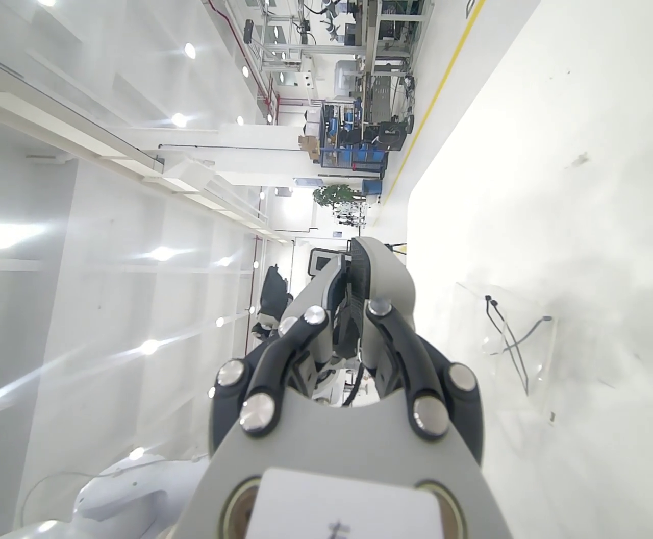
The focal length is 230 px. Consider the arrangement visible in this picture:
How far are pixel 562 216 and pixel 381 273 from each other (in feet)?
0.599

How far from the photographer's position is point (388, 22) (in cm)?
313.8

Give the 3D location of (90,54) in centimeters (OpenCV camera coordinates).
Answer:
(-384.5, -297.5, 337.7)

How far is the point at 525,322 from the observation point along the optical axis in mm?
215

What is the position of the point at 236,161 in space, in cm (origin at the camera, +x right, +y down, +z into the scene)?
(-247.7, -204.7, 511.5)

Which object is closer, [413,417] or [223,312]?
[413,417]

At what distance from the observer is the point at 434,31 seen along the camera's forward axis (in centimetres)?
249.4

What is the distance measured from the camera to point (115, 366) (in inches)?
162.55

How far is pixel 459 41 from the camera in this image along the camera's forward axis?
1.881 metres

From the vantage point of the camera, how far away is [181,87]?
4.673m

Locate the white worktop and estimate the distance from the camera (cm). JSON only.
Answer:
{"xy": [510, 153], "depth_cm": 25.4}

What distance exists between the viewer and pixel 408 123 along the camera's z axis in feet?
10.893

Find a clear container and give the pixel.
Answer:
(479,326)

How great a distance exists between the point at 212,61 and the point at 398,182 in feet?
16.436

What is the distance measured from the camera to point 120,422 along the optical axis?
4.134m

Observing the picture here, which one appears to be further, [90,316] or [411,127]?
[90,316]

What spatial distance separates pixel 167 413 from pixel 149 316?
2.088 meters

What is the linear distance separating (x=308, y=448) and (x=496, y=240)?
0.290 meters

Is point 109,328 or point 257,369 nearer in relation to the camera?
point 257,369
